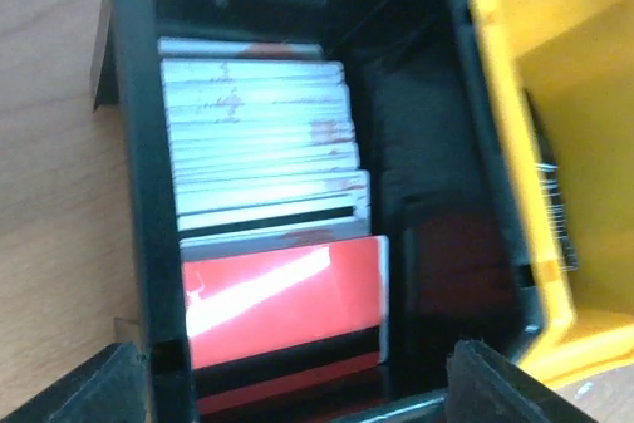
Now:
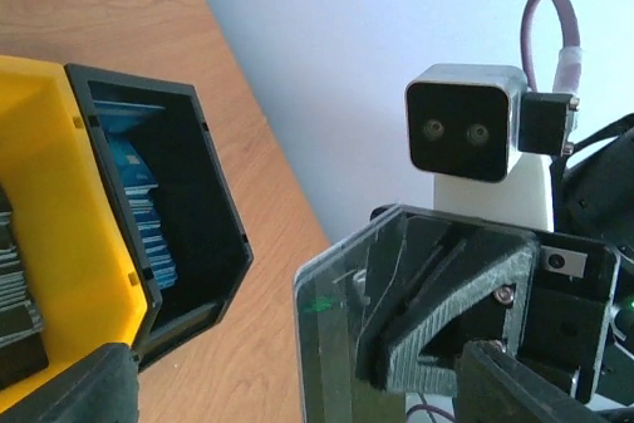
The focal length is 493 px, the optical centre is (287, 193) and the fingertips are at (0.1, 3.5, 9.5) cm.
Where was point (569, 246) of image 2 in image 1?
out of view
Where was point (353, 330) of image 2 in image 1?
out of view
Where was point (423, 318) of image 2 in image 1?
out of view
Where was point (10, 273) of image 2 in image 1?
[553, 204]
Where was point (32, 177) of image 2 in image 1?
[585, 105]
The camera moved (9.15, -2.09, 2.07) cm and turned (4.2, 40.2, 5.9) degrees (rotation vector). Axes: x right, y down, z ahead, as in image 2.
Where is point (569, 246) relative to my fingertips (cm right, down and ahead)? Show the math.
Same point in image 1: out of view, so can't triangulate
Depth ≈ 19.3 cm
Right of the camera ≈ 11.2 cm
Down from the camera ≈ 2.1 cm
Offset = (right, down, depth) − fingertips = (11.2, 2.1, 19.3) − (0.1, 3.5, 9.5) = (11.1, -1.4, 9.8) cm
Between the fingers? no
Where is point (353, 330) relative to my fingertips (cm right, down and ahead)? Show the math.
Same point in image 1: out of view, so can't triangulate
Depth ≈ 13.5 cm
Right of the camera = (x − centre x) × depth / focal length = (353 − 287) × 13.5 / 493 = 1.8 cm
Down from the camera = (y − centre y) × depth / focal length = (330 − 193) × 13.5 / 493 = 3.8 cm
Offset = (right, down, depth) − fingertips = (1.8, 3.8, 13.5) − (0.1, 3.5, 9.5) = (1.7, 0.3, 4.0) cm
Between the fingers? no
